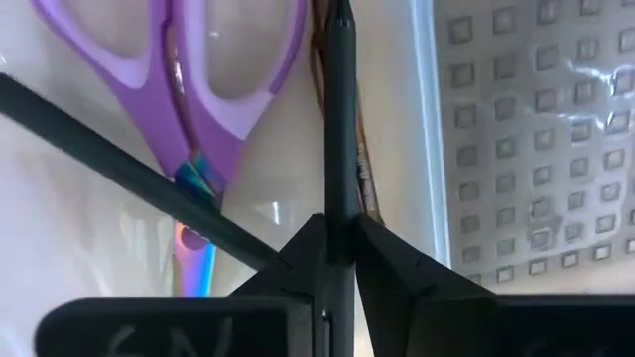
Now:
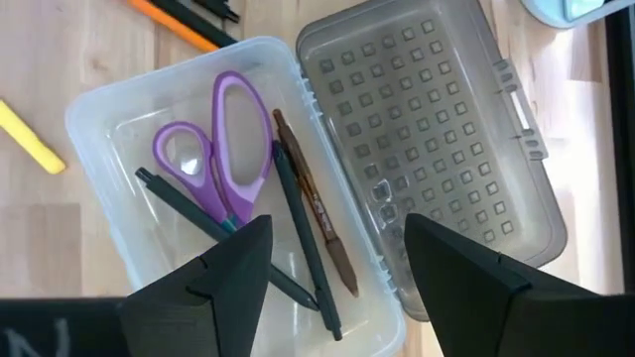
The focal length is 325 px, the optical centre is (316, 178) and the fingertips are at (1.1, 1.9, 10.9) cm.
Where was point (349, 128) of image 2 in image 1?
[453, 26]
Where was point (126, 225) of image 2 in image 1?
out of view
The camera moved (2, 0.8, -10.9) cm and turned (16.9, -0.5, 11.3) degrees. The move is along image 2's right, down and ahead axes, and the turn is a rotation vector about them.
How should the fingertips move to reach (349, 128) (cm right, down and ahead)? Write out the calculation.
Match in image 1: (453, 26)
Lens distortion: small
Corrected for the turn = (453, 26) rotated by (-16.9, 0.5, -11.3) degrees = (423, 109)
Parallax in x = 423 − 349 = 74 px
Pixels from centre = 423 − 316 = 107 px
Depth = (focal length × move right − pixels from centre × move ahead) / parallax = (325 × 2 − 107 × (-10.9)) / 74 = (650 − (-1166.3)) / 74 = 1816.3 / 74 = 24.5 cm
Right of the camera = (x − centre x) × depth / focal length = (349 − 316) × 24.5 / 325 = 2.5 cm
Down from the camera = (y − centre y) × depth / focal length = (128 − 178) × 24.5 / 325 = -3.8 cm
Offset = (right, down, depth) − fingertips = (2.5, -3.8, 24.5) − (1.1, 1.9, 10.9) = (1.4, -5.7, 13.6) cm
Would closing now pinch that exact spot? no
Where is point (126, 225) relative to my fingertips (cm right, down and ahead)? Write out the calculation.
Match in image 1: out of view, so can't triangulate
Estimated depth ≈ 19.1 cm
Right of the camera = (x − centre x) × depth / focal length = (126 − 316) × 19.1 / 325 = -11.2 cm
Down from the camera = (y − centre y) × depth / focal length = (225 − 178) × 19.1 / 325 = 2.8 cm
Offset = (right, down, depth) − fingertips = (-11.2, 2.8, 19.1) − (1.1, 1.9, 10.9) = (-12.3, 0.9, 8.2) cm
Would closing now pinch that exact spot? no
